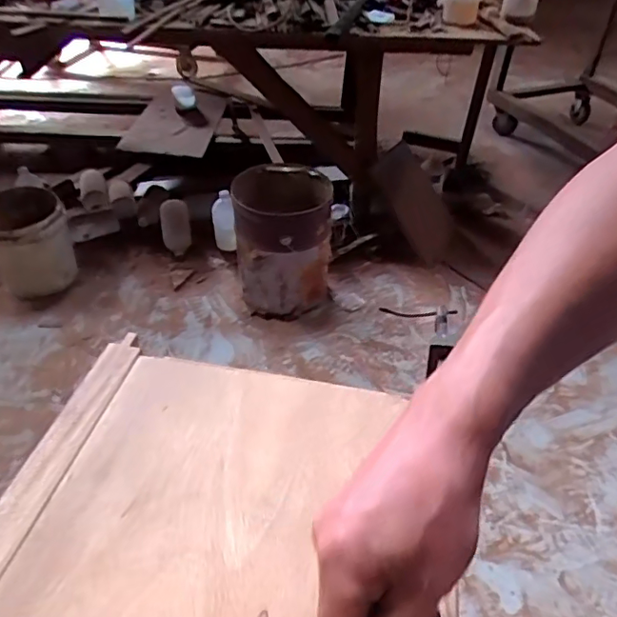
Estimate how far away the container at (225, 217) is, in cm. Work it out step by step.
Edges: (220, 190), (226, 251)
Real size ≈ 20.8 cm
Apparent size = √((226 − 220)² + (251 − 190)²) = 61 px
Focal length ≈ 550 px
Depth = focal length × real size / apparent size = 550 × 20.8 / 61 = 187.5 cm
